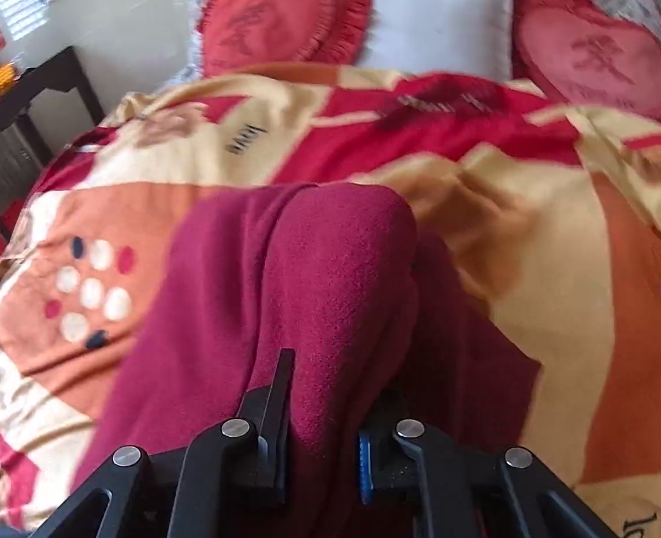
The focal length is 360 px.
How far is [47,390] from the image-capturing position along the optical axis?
24.9 cm

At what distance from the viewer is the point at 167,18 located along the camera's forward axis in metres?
1.012

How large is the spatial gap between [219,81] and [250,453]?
1.567 ft

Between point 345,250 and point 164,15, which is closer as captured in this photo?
point 345,250

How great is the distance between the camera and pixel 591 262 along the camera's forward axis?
0.610 feet

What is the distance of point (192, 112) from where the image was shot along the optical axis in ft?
1.271

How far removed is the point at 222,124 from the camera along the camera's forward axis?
36.0cm

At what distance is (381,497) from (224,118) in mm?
399

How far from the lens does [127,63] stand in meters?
1.199

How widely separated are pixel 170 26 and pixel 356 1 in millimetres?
948

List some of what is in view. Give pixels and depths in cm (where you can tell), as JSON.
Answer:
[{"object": "maroon garment", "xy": [267, 297]}, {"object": "blanket", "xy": [613, 227], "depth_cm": 19.2}, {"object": "white pillow", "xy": [439, 22], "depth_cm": 50.1}]

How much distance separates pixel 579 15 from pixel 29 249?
104.9 cm

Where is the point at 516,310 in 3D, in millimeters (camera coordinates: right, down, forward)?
(106, 24, 183)

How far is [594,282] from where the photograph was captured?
0.592 ft

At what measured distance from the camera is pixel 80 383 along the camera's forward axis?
0.250 metres

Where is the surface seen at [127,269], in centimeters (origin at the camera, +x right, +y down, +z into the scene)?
(-18.3, 0.1, 28.4)

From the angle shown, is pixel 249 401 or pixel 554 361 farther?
pixel 554 361

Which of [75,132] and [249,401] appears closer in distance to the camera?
[249,401]
